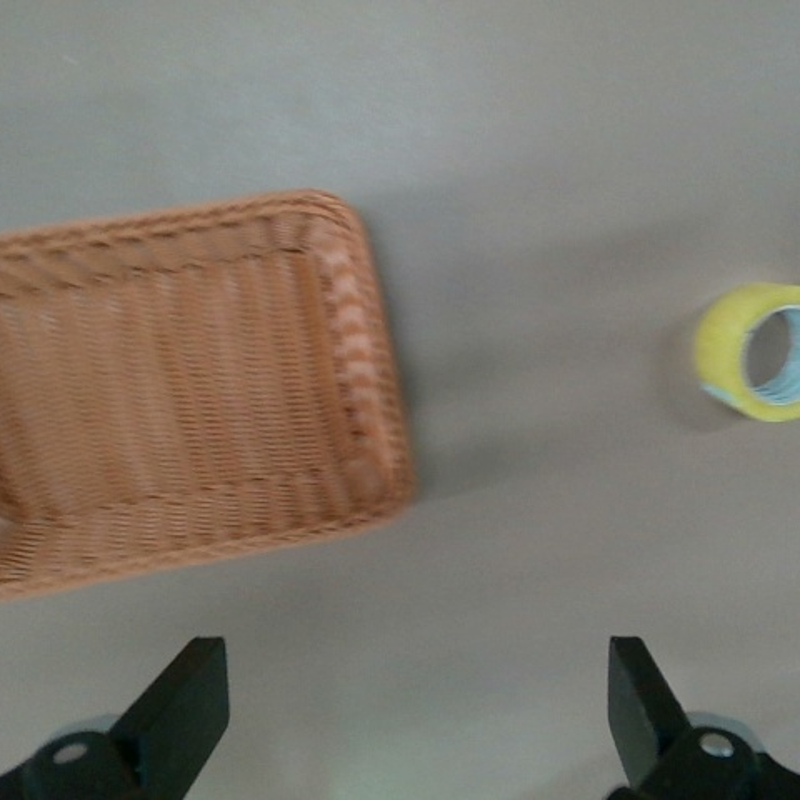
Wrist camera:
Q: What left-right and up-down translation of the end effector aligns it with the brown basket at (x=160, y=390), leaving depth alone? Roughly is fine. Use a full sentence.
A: In the wrist camera view, aligning the jaws with the brown basket takes a move of 22 centimetres left and 5 centimetres up.
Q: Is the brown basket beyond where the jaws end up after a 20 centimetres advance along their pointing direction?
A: Yes
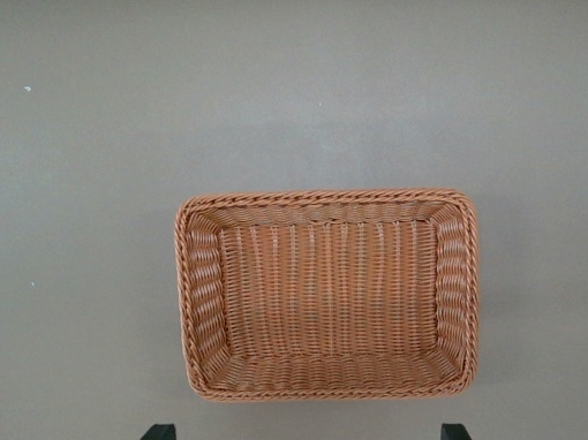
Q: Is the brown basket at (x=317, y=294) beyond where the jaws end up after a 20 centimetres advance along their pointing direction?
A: Yes
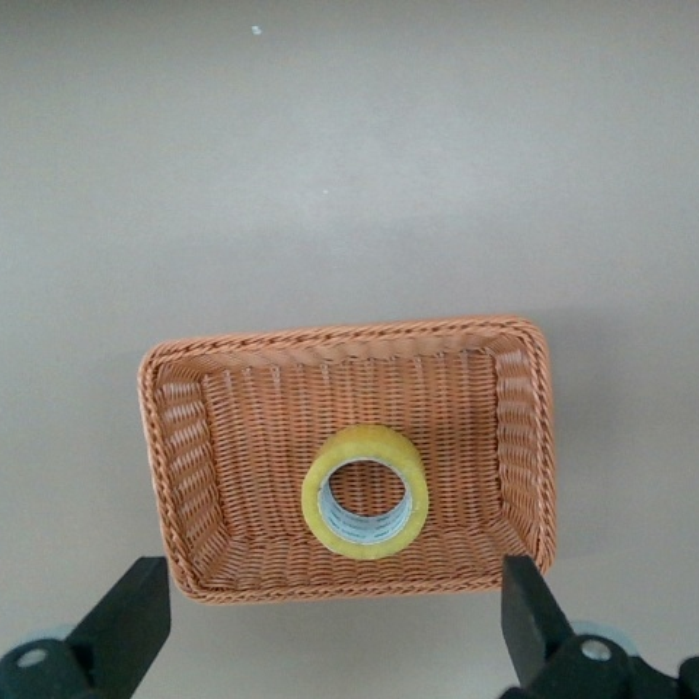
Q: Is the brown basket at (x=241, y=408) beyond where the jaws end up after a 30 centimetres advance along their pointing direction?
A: Yes
